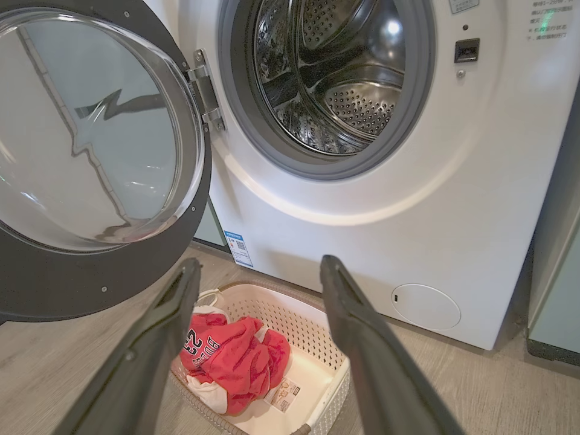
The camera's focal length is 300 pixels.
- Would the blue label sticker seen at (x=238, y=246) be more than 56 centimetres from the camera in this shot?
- Yes
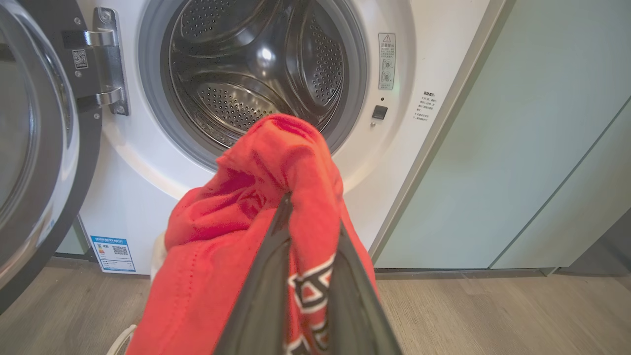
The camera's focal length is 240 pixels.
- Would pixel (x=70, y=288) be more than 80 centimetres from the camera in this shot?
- No
